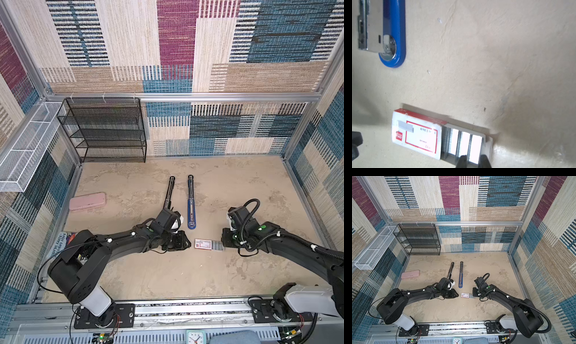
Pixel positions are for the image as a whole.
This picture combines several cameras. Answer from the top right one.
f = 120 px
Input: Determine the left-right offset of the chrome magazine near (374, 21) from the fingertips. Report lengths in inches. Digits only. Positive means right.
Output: -3.9
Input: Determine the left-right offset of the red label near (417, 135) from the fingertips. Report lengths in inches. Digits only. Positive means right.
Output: -2.5
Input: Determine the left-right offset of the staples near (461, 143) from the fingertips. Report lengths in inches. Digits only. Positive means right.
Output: -0.5
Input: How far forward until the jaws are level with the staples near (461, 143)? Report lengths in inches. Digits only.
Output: 1.5
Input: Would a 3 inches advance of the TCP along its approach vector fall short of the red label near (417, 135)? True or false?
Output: False
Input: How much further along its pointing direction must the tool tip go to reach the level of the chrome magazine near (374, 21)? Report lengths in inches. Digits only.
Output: 3.3
